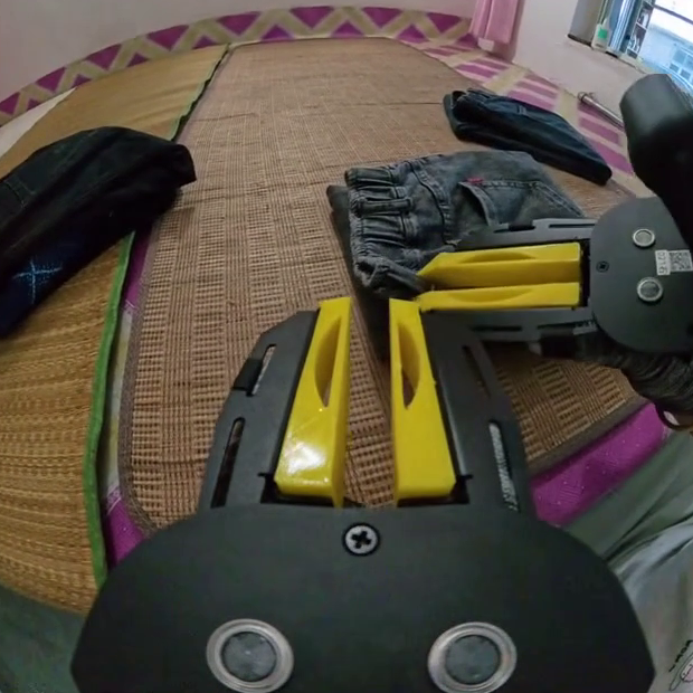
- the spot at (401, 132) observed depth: 51.2 cm
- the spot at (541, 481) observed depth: 24.2 cm
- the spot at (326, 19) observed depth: 109.9 cm
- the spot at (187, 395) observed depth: 27.4 cm
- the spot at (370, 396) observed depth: 27.8 cm
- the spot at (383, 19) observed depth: 113.0 cm
